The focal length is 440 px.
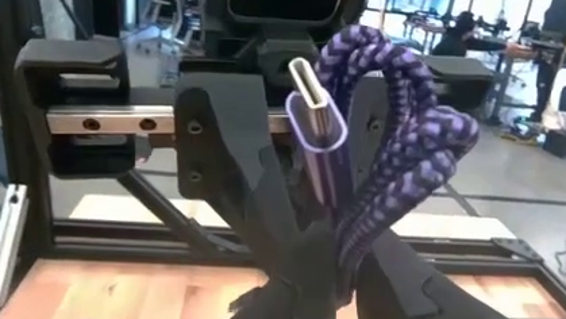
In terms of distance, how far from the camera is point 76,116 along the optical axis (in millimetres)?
161

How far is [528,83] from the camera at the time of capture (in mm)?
4725

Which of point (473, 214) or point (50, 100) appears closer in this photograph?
point (50, 100)

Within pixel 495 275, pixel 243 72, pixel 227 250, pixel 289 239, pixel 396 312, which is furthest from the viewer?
pixel 495 275

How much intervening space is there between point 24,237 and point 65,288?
86mm

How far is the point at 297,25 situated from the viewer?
182mm

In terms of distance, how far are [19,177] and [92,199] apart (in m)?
0.195

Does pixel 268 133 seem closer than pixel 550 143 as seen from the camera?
Yes

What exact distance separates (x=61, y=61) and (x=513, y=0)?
559.5 cm

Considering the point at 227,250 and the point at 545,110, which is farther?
the point at 545,110

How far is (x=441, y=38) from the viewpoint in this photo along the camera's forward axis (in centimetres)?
490.0

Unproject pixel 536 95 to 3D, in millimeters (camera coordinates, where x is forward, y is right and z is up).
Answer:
(4538, 2701, 680)

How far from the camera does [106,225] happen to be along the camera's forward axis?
643mm

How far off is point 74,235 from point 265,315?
63.8 cm

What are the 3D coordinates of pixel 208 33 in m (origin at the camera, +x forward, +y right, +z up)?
(0.177, -0.029, 0.050)

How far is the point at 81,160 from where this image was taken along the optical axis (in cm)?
17.5

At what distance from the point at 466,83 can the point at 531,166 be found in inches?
165.74

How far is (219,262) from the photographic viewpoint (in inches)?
24.02

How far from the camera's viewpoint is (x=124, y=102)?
0.171 metres

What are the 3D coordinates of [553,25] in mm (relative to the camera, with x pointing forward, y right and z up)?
(4298, 2725, 1353)

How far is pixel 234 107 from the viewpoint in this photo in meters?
0.152

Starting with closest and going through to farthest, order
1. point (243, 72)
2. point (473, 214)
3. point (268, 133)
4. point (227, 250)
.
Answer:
1. point (268, 133)
2. point (243, 72)
3. point (227, 250)
4. point (473, 214)

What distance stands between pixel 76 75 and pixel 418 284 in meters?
0.143
